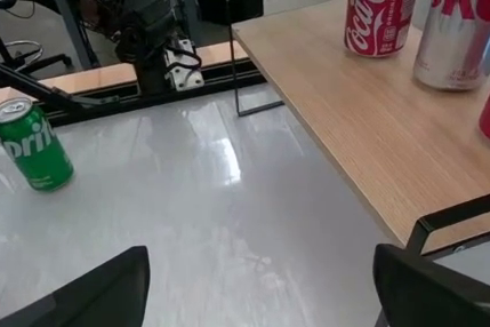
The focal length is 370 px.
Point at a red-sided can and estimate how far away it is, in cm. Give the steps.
Pixel: (378, 17)
Opposite edges: (346, 28), (408, 28)
Size in pixels = 408 - 346 = 62 px
Real size ~ 6.3 cm
Depth = focal length * real size / size in pixels = 370 * 6.3 / 62 = 37.6 cm
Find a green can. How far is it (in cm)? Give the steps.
Pixel: (25, 135)
Opposite edges: (4, 101), (57, 188)
Size in pixels = sqrt((57 - 4)**2 + (188 - 101)**2) = 102 px
Real size ~ 13.2 cm
Depth = focal length * real size / size in pixels = 370 * 13.2 / 102 = 47.9 cm
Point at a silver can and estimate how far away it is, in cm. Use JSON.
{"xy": [462, 22], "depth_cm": 30.4}
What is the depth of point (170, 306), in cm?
39.8
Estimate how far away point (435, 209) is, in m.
0.263
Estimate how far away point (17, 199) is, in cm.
54.3
